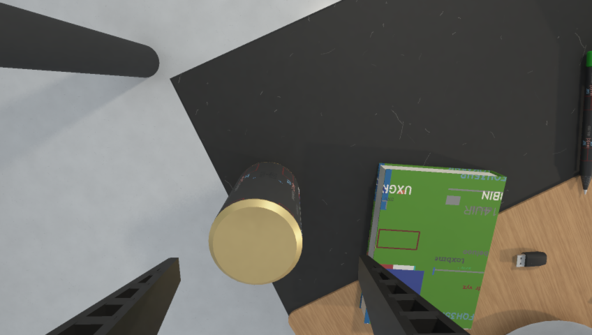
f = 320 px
I'm wondering how far the book @ 435,232 is from the can @ 259,226. Answer in cm. Number only.
19.7
I'm wondering how far the plug @ 530,259 is from the marker @ 586,128. Answer in cm. Number only.
14.5
I'm wondering how far the point at 431,298 is from the point at 491,93. Answer in cm. Number only.
21.9
